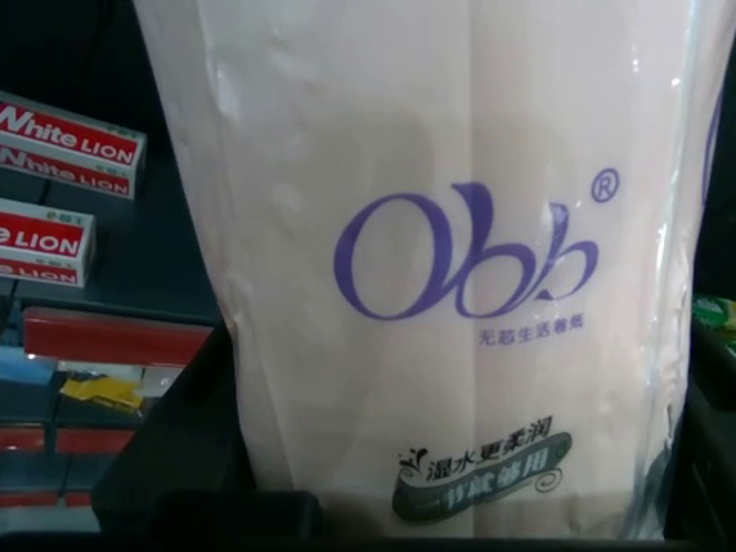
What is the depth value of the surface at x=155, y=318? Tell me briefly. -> In camera coordinates, the surface at x=155, y=318 has a depth of 38.4 cm.
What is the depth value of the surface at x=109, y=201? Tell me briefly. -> In camera coordinates, the surface at x=109, y=201 has a depth of 40.6 cm.
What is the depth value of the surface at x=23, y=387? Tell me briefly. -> In camera coordinates, the surface at x=23, y=387 has a depth of 68.9 cm.
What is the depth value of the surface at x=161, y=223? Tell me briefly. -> In camera coordinates, the surface at x=161, y=223 has a depth of 41.7 cm.
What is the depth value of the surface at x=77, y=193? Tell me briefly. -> In camera coordinates, the surface at x=77, y=193 has a depth of 39.9 cm.
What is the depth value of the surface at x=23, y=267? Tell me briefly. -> In camera coordinates, the surface at x=23, y=267 has a depth of 34.3 cm.
